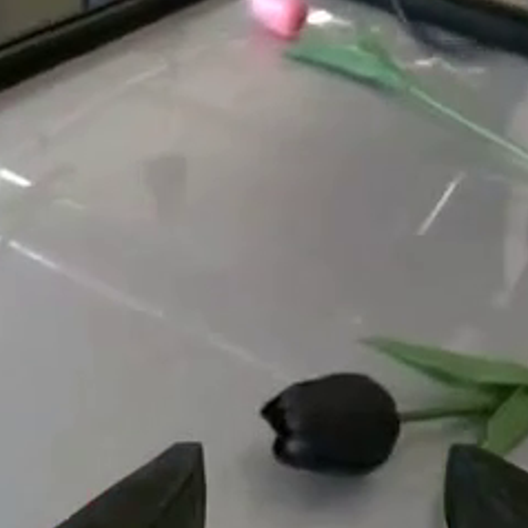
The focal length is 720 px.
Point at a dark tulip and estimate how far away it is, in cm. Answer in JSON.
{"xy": [336, 420], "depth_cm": 24.1}
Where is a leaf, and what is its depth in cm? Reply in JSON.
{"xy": [464, 371], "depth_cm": 29.3}
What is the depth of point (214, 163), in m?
0.406
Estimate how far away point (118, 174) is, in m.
0.383
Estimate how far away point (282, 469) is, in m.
0.258
